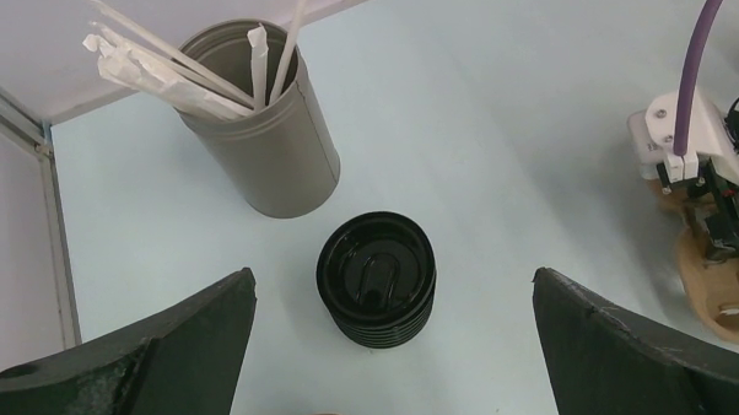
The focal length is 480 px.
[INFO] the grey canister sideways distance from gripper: 0.09m left
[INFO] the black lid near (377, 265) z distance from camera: 0.37m
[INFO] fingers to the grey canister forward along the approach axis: 0.21m
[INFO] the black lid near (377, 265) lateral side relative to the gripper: left
